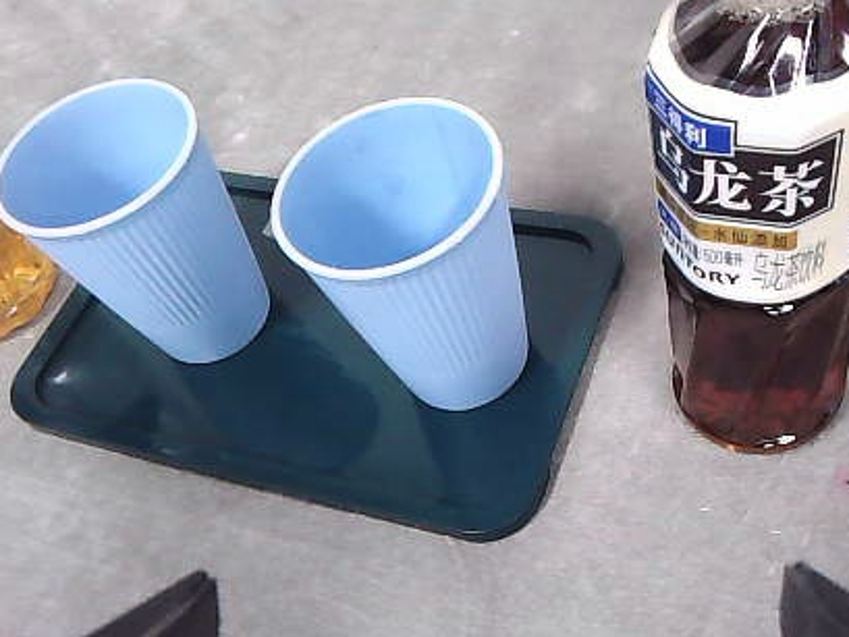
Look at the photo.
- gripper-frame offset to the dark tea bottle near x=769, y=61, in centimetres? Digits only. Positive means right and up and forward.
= 6.2, 6.1, 12.4
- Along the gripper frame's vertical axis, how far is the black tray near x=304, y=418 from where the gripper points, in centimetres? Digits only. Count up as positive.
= -9.3
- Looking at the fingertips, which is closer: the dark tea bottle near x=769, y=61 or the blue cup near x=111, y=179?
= dark tea bottle
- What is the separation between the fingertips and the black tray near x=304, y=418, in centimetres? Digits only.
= 29.7
